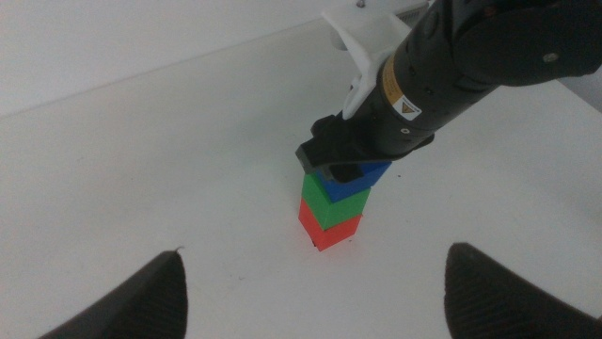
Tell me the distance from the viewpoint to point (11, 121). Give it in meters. approx. 0.574 meters
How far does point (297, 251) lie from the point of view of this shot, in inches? approx. 19.1 inches
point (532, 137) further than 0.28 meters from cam yes
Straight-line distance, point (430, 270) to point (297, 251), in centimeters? approx. 15.1 centimeters
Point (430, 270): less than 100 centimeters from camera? yes
